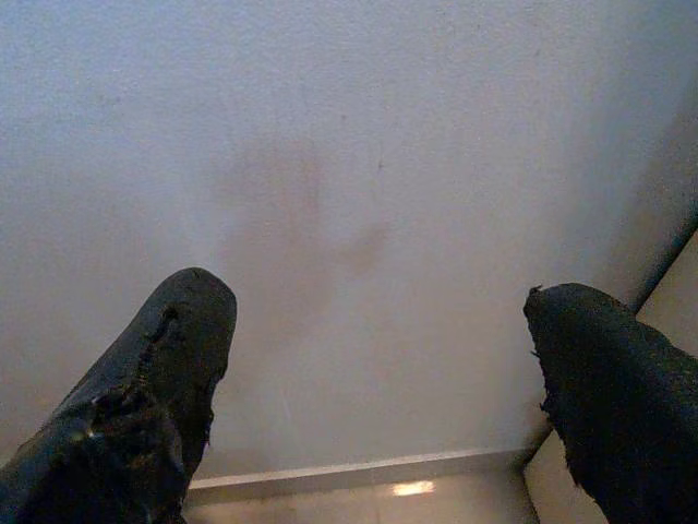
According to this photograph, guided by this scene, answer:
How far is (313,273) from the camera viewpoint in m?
0.388

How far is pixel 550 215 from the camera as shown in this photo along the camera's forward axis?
365 millimetres

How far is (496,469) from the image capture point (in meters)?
0.843

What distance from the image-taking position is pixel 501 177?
335 mm

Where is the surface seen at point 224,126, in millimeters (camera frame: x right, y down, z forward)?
(-80, -84, 283)

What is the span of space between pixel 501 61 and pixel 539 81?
0.032m

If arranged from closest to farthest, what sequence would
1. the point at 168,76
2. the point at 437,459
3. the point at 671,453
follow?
the point at 671,453 < the point at 168,76 < the point at 437,459

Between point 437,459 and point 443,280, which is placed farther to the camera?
point 437,459

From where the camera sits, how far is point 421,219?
1.173ft

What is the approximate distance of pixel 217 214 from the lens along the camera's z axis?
0.332 metres

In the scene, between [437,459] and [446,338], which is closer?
[446,338]

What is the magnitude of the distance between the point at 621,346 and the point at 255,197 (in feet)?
0.928

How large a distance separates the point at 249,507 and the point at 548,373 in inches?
33.57

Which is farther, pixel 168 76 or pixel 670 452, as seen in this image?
pixel 168 76

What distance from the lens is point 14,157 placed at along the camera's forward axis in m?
0.282

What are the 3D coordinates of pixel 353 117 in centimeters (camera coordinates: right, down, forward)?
(0.3, -9.1, 29.0)

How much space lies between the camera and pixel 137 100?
0.866ft

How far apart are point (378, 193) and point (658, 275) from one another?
1.011ft

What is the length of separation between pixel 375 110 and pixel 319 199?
79mm

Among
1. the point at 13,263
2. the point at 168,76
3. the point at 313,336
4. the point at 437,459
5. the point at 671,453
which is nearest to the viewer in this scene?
the point at 671,453

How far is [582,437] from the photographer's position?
0.261 ft

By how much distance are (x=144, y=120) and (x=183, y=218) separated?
0.080m

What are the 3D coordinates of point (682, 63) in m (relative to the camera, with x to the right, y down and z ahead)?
(0.212, -0.123, 0.281)
